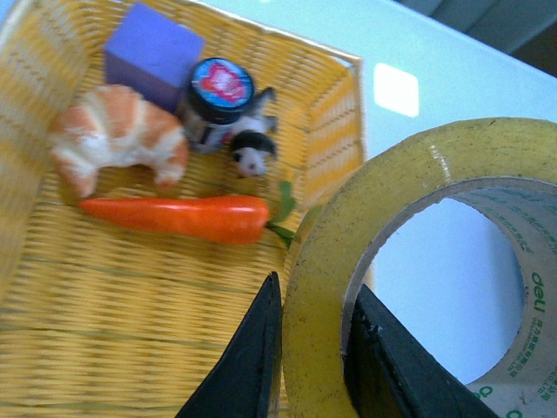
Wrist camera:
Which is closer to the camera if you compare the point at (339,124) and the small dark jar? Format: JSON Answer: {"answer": "small dark jar"}
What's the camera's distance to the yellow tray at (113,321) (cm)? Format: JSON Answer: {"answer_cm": 25.0}
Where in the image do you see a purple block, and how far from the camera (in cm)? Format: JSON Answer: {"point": [152, 51], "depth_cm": 25.9}
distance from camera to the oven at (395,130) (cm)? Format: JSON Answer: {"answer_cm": null}
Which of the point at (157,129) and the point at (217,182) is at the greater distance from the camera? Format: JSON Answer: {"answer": "point at (217,182)"}
